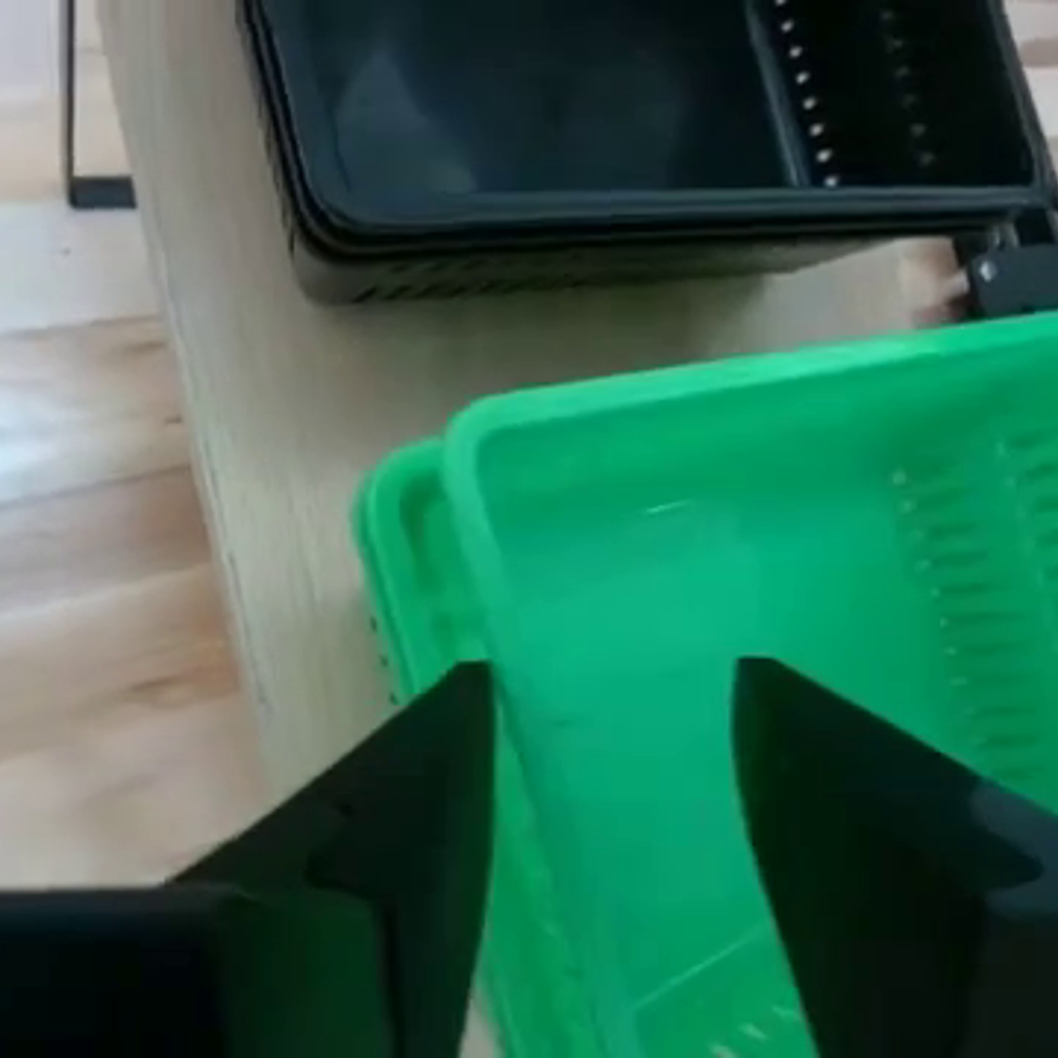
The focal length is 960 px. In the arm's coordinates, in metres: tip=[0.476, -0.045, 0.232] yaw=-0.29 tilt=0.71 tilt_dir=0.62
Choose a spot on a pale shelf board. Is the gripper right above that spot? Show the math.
Pale shelf board: at (239, 386)
Going straight down, the gripper lands at: (227, 716)
Gap right in the image ~ -0.028 m
Gap up in the image ~ 0.063 m
Image right, in the arm's axes = (cos(yaw), sin(yaw)) = (cos(-0.29), sin(-0.29)) = (0.958, -0.286)
Image up, in the arm's axes = (-sin(yaw), cos(yaw)) = (0.286, 0.958)
Move = gap right * image right + gap up * image up = -0.028 * (0.958, -0.286) + 0.063 * (0.286, 0.958) = (-0.009, 0.068) m
New position = tip + move = (0.476, -0.045) + (-0.009, 0.068) = (0.467, 0.023) m
Distance to move = sqrt((-0.009)**2 + 0.068**2) = 0.069 m
Lined up (within 0.02 m)? 0.069 >= 0.02, so no
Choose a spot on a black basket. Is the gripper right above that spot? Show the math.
Black basket: at (636, 121)
Going straight down, the gripper lands at: (227, 716)
Gap right in the image ~ 0.056 m
Gap up in the image ~ 0.138 m
Image right, in the arm's axes = (cos(yaw), sin(yaw)) = (cos(-0.29), sin(-0.29)) = (0.958, -0.286)
Image up, in the arm's axes = (-sin(yaw), cos(yaw)) = (0.286, 0.958)
Move = gap right * image right + gap up * image up = 0.056 * (0.958, -0.286) + 0.138 * (0.286, 0.958) = (0.093, 0.116) m
New position = tip + move = (0.476, -0.045) + (0.093, 0.116) = (0.569, 0.071) m
Distance to move = sqrt(0.093**2 + 0.116**2) = 0.149 m
Lined up (within 0.02 m)? 0.149 >= 0.02, so no
